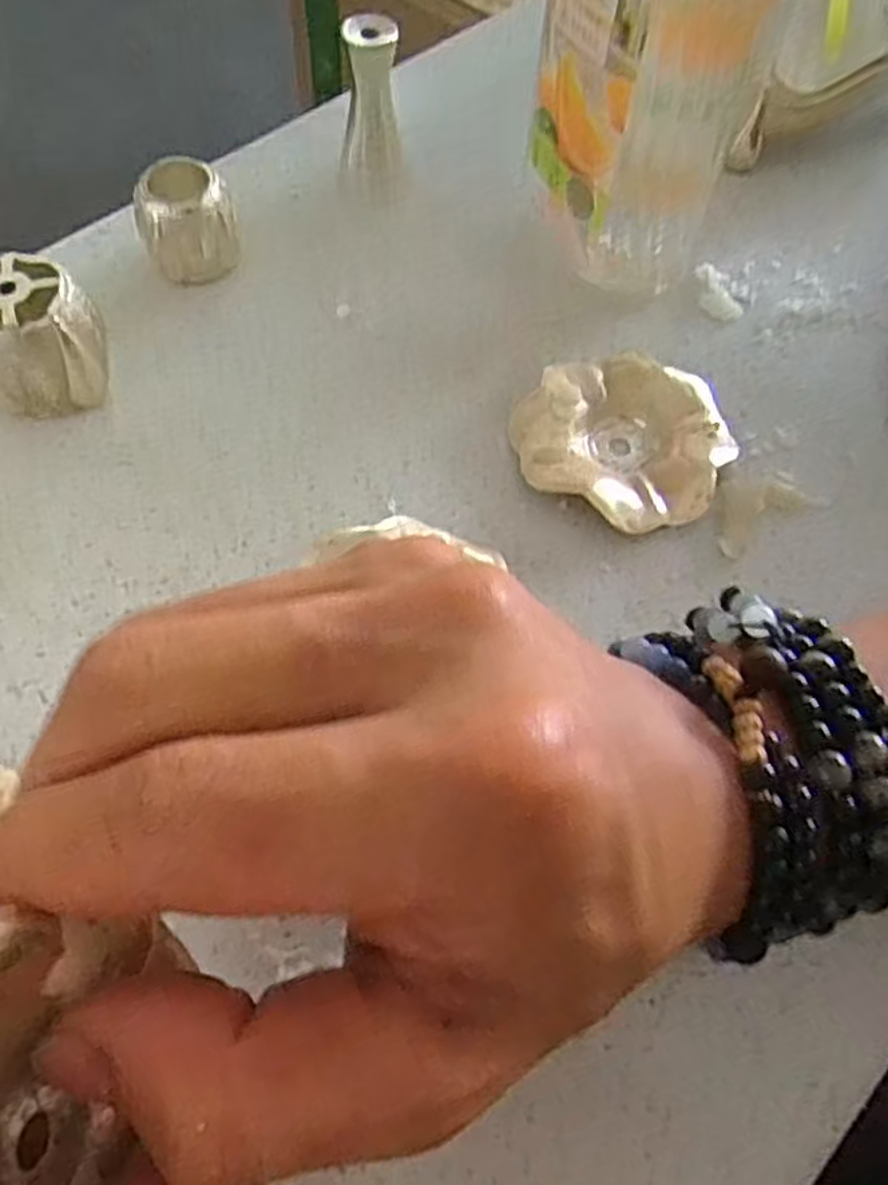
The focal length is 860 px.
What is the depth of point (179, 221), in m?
0.279
